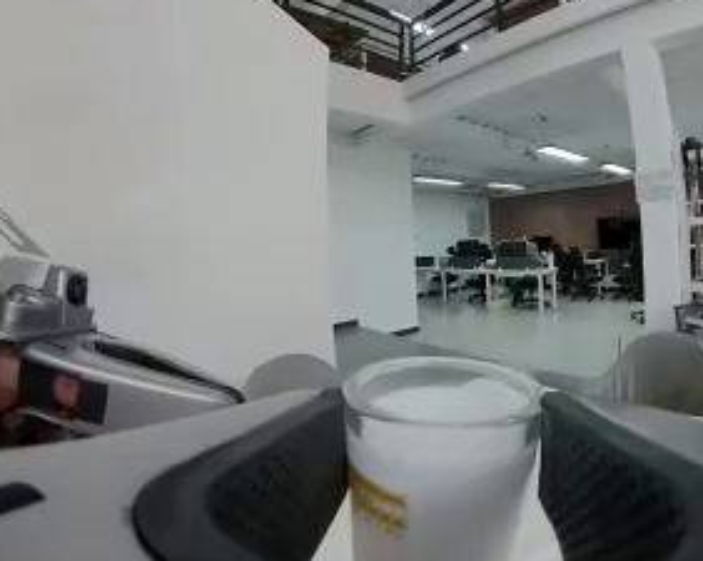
Q1. If I'm looking through this camera, how far away is pixel (93, 233)?
A1. Close to 107 centimetres.

Q2. I'd like the distance from the camera to pixel (310, 91).
A2. Roughly 158 centimetres from the viewpoint.

Q3. Pixel (345, 155) closer than pixel (190, 93)?
A3. no

Q4. I want to know how far pixel (310, 91) is from pixel (190, 93).
A4. I get 56 centimetres.

